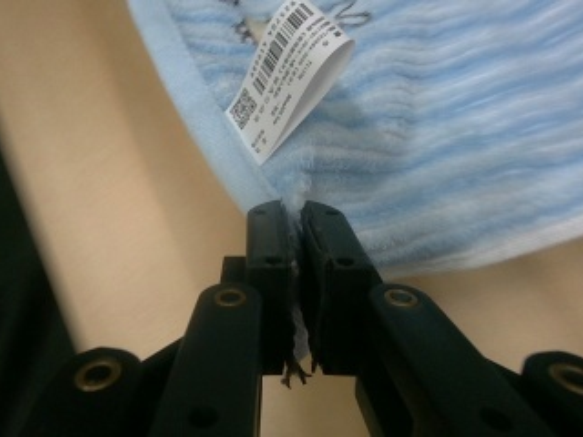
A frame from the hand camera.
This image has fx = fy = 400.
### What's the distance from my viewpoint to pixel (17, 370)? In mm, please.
about 167 mm

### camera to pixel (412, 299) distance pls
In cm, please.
about 7.5 cm

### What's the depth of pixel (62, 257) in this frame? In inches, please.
about 6.8 in

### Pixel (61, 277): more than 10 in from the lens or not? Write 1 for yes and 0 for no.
0

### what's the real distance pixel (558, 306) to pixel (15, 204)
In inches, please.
about 9.8 in

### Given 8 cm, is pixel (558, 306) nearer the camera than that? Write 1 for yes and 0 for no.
0

